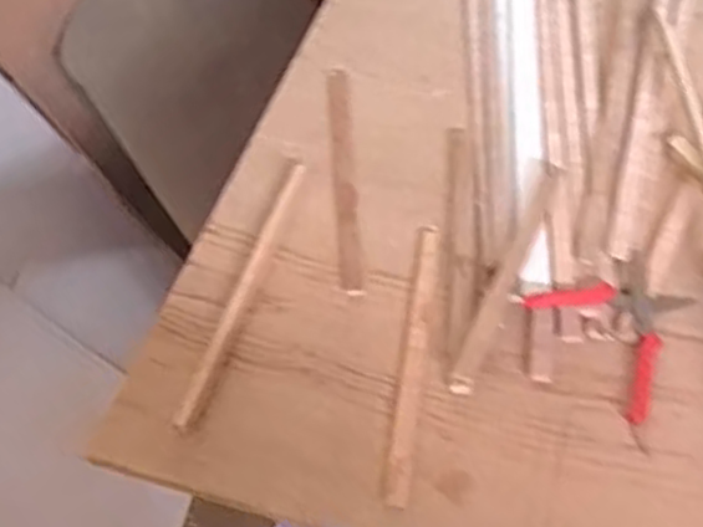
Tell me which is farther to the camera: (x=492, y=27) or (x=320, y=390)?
(x=492, y=27)

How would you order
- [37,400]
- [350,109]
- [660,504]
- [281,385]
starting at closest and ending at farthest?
[660,504] → [281,385] → [350,109] → [37,400]

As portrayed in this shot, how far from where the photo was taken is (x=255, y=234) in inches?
39.86

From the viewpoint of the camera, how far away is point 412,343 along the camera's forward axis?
0.903m

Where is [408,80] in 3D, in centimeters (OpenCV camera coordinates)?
(7.8, -25.0, 119.1)

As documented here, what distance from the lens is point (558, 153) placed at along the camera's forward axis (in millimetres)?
1059

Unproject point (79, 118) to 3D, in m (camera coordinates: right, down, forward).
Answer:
(-0.583, -0.310, 1.857)

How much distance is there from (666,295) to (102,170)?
133.7 centimetres

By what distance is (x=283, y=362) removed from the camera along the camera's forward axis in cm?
91.2

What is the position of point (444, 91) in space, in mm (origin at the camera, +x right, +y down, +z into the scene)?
(127, -234, 1187)

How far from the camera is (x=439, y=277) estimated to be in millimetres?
967

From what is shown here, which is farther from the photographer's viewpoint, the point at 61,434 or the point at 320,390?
the point at 61,434

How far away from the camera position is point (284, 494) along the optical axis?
2.703 ft

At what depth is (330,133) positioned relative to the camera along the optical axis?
1.112 m

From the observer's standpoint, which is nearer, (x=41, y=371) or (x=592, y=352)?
(x=592, y=352)

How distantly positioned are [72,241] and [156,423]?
3.753ft

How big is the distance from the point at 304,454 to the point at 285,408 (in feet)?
0.178

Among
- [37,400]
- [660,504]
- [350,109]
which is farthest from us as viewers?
[37,400]

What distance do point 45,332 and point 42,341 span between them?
1.6 centimetres

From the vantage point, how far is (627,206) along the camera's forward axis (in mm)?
1012

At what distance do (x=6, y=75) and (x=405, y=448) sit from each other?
132.3 centimetres

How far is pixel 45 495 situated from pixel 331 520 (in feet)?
2.822

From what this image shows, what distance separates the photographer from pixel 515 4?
1.305 meters
